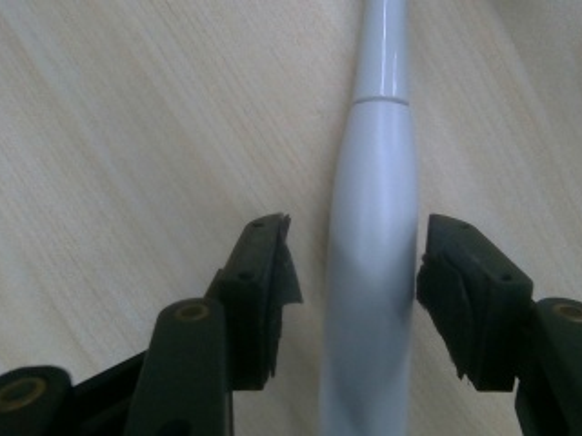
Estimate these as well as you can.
For this image, determine the depth of pixel column 526, row 168. Give it in inches.
Answer:
5 in.
distance camera pixel column 295, row 380
Give it in inches.
Answer:
5 in.
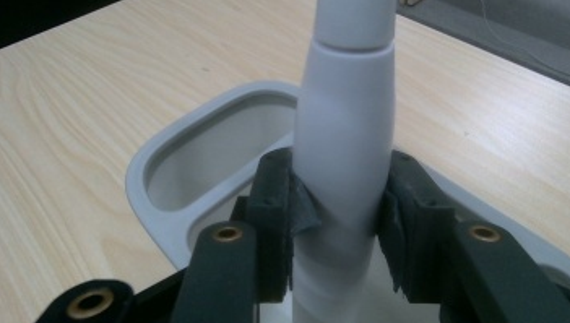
For this image, determine the depth of pixel column 106, row 200. Give it in inches.
Answer:
10 in.
distance camera pixel column 285, row 96
Give it in inches.
Answer:
6 in.
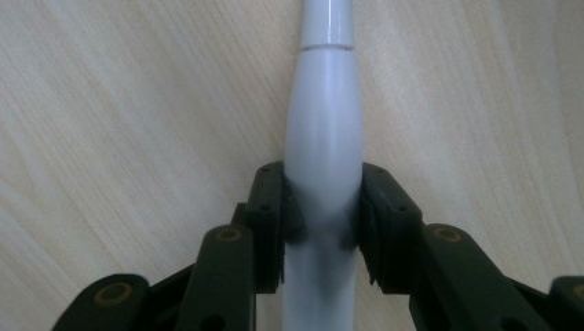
For this image, determine the depth of pixel column 280, row 177. Give it in inches.
Answer:
3 in.
distance camera pixel column 362, row 101
Give it in inches.
Answer:
4 in.
